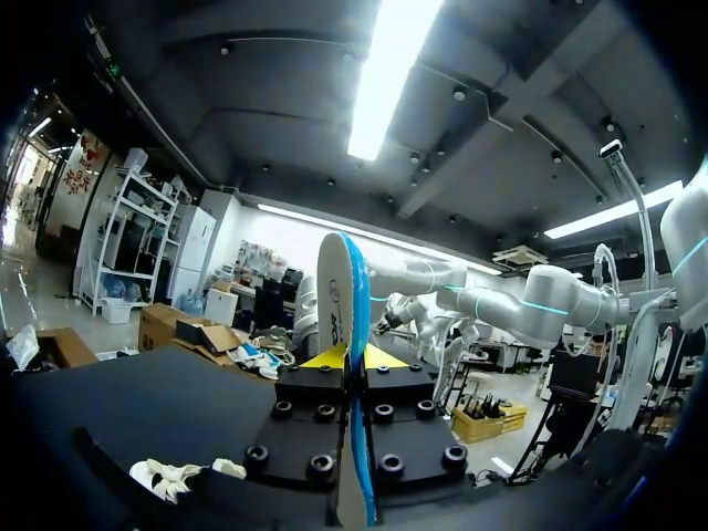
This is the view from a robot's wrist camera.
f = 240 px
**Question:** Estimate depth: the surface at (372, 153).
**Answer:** 2125 millimetres from the camera.

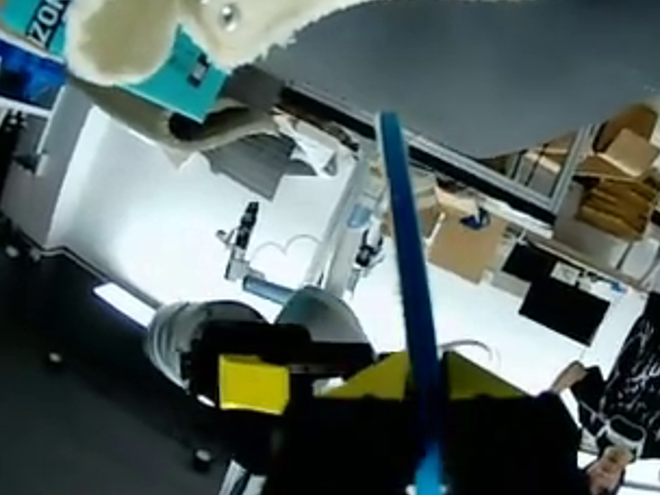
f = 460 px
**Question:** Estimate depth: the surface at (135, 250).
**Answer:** 3683 millimetres from the camera.

